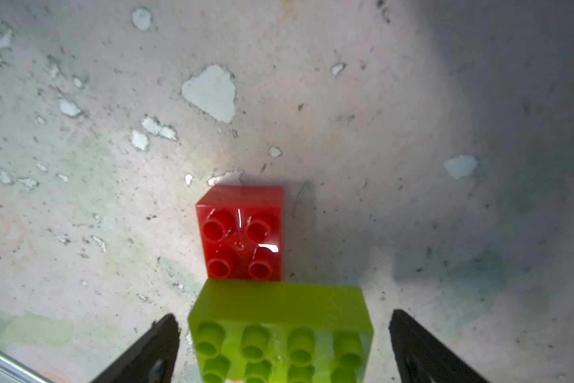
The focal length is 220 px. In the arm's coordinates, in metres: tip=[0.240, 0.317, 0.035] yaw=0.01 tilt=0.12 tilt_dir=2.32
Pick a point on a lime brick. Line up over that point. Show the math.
Lime brick: at (280, 331)
Spot straight below the gripper: (279, 320)
Error right in the image ~ 0.001 m
Error up in the image ~ 0.012 m (measured parallel to the ground, though from here the point appears below the landing spot)
Image right, in the arm's axes = (cos(yaw), sin(yaw)) = (cos(0.01), sin(0.01)) = (1.000, 0.010)
Image up, in the arm's axes = (-sin(yaw), cos(yaw)) = (-0.010, 1.000)
Move = error right * image right + error up * image up = 0.001 * (1.000, 0.010) + 0.012 * (-0.010, 1.000) = (0.001, 0.012) m
Target = tip + move = (0.240, 0.317) + (0.001, 0.012) = (0.241, 0.329) m
Distance to move = sqrt(0.001**2 + 0.012**2) = 0.012 m
Lined up before moving (within 0.02 m)? 0.012 < 0.02, so yes
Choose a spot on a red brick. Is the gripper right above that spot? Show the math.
Red brick: at (242, 234)
Spot straight below the gripper: (279, 320)
Error right in the image ~ -0.015 m
Error up in the image ~ 0.038 m
Image right, in the arm's axes = (cos(yaw), sin(yaw)) = (cos(0.01), sin(0.01)) = (1.000, 0.010)
Image up, in the arm's axes = (-sin(yaw), cos(yaw)) = (-0.010, 1.000)
Move = error right * image right + error up * image up = -0.015 * (1.000, 0.010) + 0.038 * (-0.010, 1.000) = (-0.015, 0.038) m
Target = tip + move = (0.240, 0.317) + (-0.015, 0.038) = (0.225, 0.355) m
Distance to move = sqrt((-0.015)**2 + 0.038**2) = 0.041 m
Lined up (within 0.02 m)? 0.041 >= 0.02, so no
